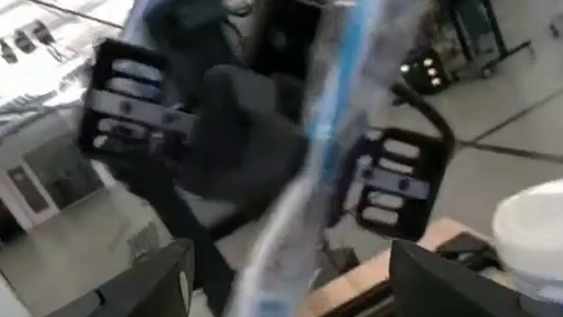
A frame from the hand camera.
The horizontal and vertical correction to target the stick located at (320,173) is 1.0 cm to the right and 1.4 cm up.
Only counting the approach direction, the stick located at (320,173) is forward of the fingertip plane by 2.5 cm.
